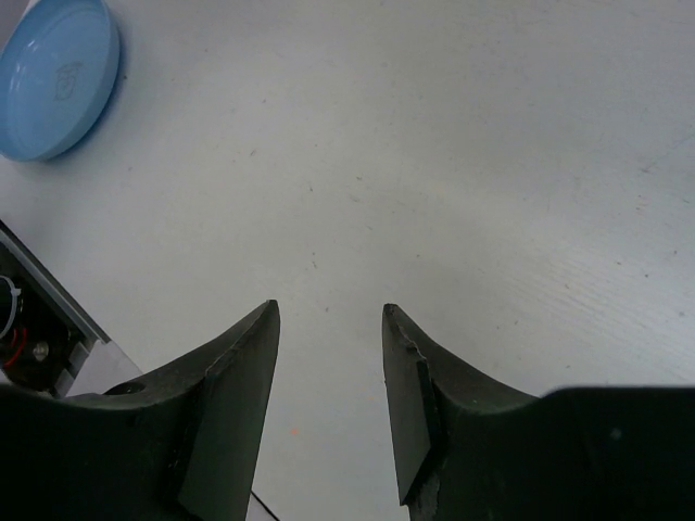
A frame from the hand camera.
- the spot at (27, 100) distance to camera: 48 centimetres
- depth at the spot at (443, 249): 27 centimetres
- the spot at (140, 388) z distance from camera: 8 centimetres
- which nearer the spot at (418, 268) vs the spot at (467, 503): The spot at (467, 503)
